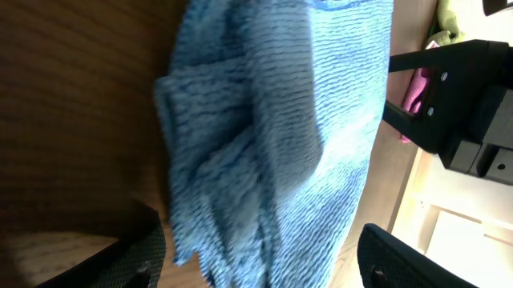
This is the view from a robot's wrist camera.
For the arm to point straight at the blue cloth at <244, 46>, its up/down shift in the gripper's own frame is 6.4 centimetres up.
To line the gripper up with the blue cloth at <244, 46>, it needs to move 0.3 centimetres to the left.
